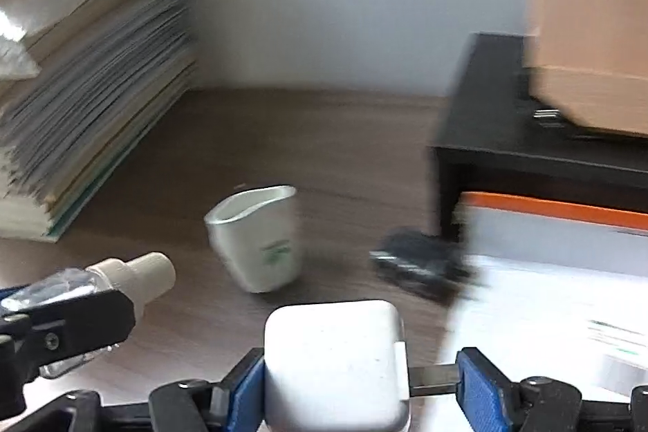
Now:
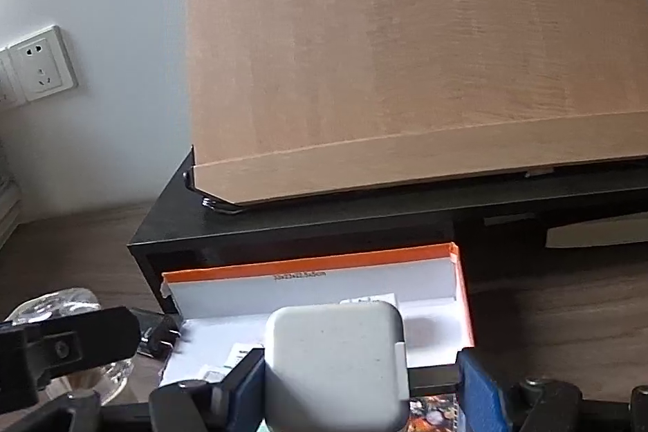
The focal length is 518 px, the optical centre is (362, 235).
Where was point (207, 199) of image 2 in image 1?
[543, 111]
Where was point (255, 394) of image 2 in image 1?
on the gripper
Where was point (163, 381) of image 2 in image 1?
[454, 337]
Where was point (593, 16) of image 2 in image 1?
out of view
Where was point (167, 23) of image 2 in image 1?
out of view
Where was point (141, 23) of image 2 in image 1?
out of view
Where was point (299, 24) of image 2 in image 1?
out of view
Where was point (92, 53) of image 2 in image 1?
out of view
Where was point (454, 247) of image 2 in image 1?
out of view
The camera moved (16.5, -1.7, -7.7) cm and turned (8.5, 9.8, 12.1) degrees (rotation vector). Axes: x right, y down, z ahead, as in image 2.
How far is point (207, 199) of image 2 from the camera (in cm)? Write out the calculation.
In image 1: (543, 111)
Lens distortion: too large to triangulate
Estimated depth ≈ 38.1 cm
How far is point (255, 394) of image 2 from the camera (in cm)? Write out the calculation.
In image 1: it moves with the camera, so can't triangulate
Estimated depth ≈ 11.7 cm
